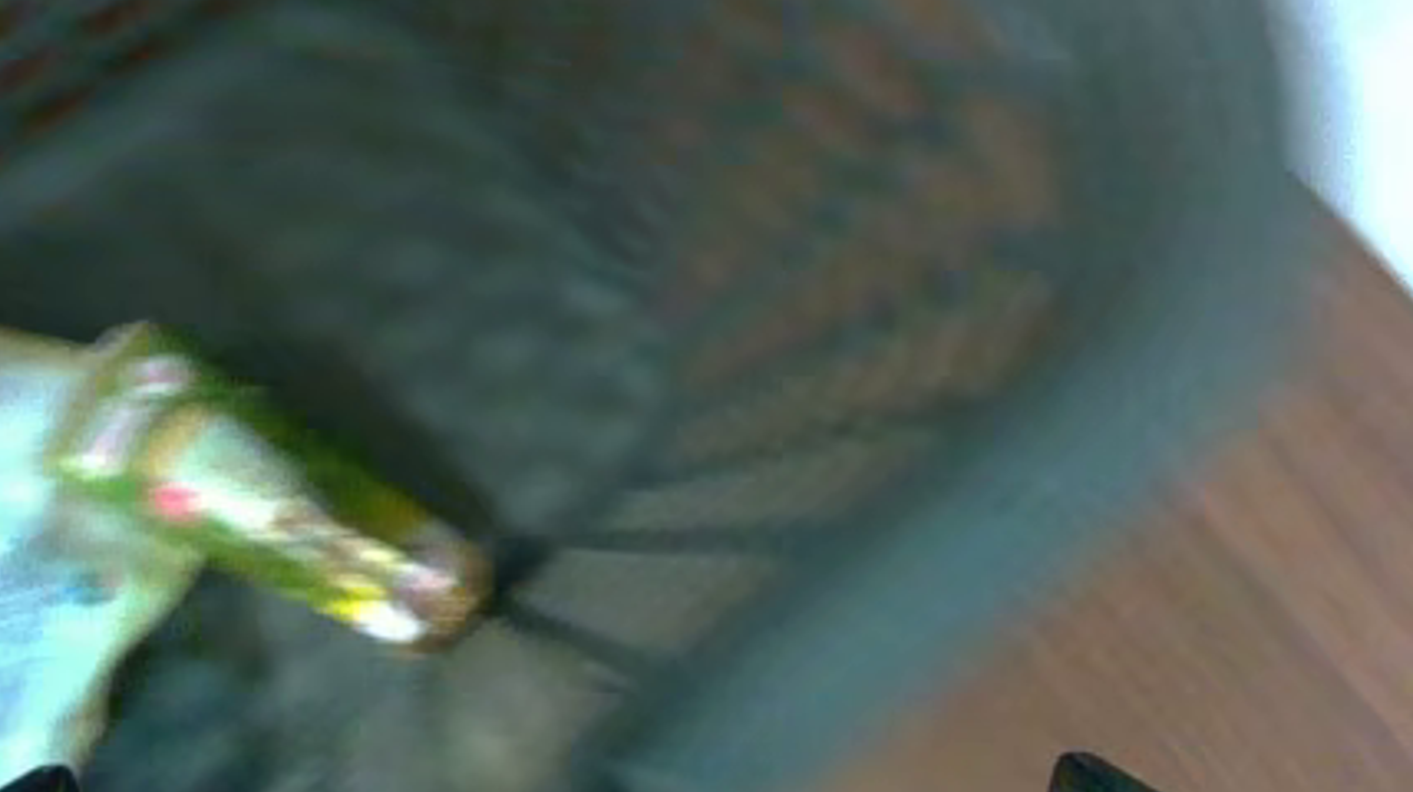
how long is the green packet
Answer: about 0.141 m
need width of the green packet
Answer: about 0.050 m
